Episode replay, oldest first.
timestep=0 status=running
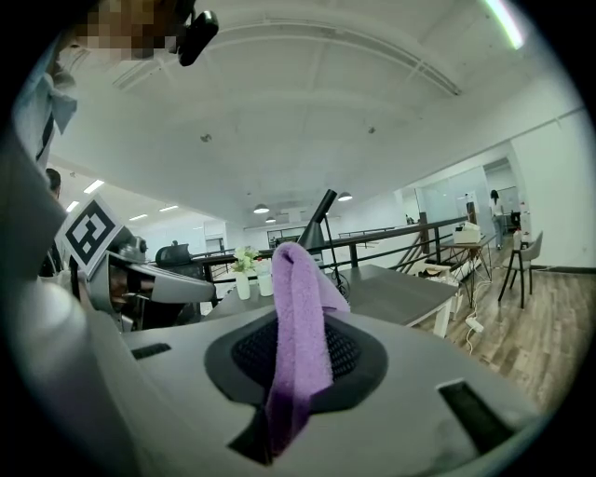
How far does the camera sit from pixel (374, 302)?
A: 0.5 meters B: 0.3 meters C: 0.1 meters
A
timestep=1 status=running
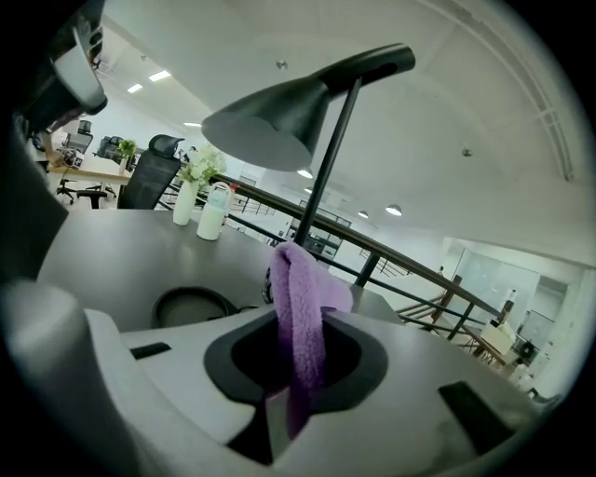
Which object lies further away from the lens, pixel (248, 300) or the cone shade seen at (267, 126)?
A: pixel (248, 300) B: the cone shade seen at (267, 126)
A
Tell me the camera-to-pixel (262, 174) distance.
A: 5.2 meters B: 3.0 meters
A
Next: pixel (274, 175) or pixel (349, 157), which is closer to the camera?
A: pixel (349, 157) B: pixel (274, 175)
A
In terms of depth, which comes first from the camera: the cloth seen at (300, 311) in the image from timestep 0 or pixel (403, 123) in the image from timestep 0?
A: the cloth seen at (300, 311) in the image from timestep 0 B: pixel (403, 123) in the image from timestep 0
A
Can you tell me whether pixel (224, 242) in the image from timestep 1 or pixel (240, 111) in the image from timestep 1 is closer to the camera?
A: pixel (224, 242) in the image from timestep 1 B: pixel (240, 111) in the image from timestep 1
B
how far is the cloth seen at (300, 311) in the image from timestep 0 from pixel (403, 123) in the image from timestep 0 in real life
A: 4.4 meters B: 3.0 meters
A
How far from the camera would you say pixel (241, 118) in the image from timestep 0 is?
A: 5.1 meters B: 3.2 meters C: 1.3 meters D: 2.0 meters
D
